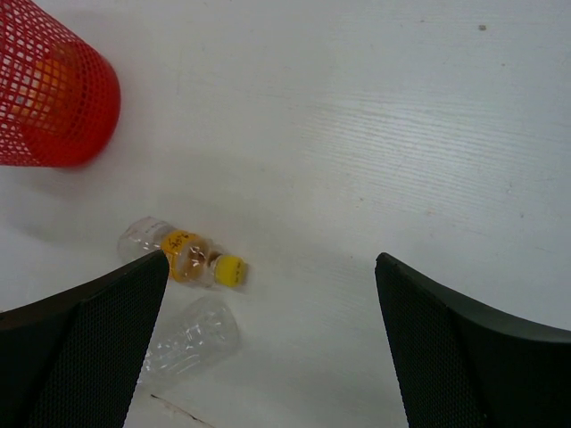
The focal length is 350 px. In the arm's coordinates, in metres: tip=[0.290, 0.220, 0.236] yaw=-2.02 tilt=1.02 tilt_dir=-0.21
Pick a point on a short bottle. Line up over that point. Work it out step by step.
Short bottle: at (197, 260)
Where the gripper would land: (359, 253)
Offset right in the image: about -0.171 m
Offset up in the image: about -0.009 m
Image right, in the arm's axes = (cos(yaw), sin(yaw)) = (cos(-2.02), sin(-2.02)) = (-0.434, -0.901)
Image up, in the arm's axes = (-sin(yaw), cos(yaw)) = (0.901, -0.434)
Move = offset right * image right + offset up * image up = -0.171 * (-0.434, -0.901) + (-0.009) * (0.901, -0.434) = (0.066, 0.158) m
Target = tip + move = (0.290, 0.220) + (0.066, 0.158) = (0.356, 0.378) m
Distance to move = sqrt(0.066^2 + 0.158^2) = 0.171 m
Already lined up (within 0.02 m)? 0.171 >= 0.02, so no
